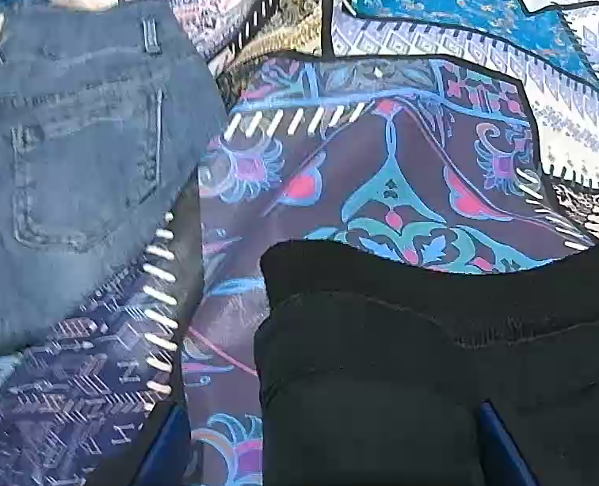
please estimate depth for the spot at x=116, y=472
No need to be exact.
8 centimetres
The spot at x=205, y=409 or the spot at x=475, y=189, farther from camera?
the spot at x=475, y=189
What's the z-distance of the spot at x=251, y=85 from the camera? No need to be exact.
24 centimetres
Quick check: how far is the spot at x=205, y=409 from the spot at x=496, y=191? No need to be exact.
18 centimetres
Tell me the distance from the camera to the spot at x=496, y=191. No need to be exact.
24 centimetres
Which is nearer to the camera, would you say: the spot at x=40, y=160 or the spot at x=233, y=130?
the spot at x=233, y=130
